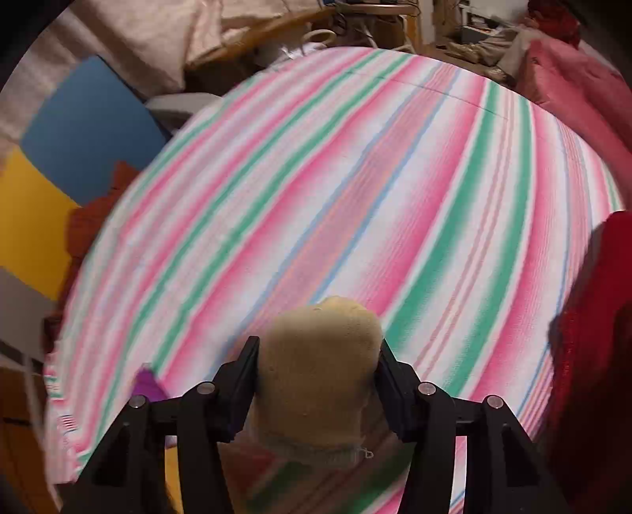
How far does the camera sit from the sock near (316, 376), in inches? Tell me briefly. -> Estimated at 3.6 in.
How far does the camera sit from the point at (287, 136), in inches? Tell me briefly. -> Estimated at 8.4 in.
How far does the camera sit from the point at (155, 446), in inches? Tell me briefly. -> Estimated at 2.0 in.
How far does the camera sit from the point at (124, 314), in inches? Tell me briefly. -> Estimated at 7.8 in.
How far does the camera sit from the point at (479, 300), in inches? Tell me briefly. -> Estimated at 4.9 in.
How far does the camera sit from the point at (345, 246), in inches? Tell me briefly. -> Estimated at 6.3 in.
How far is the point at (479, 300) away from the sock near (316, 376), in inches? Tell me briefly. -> Estimated: 4.3 in.
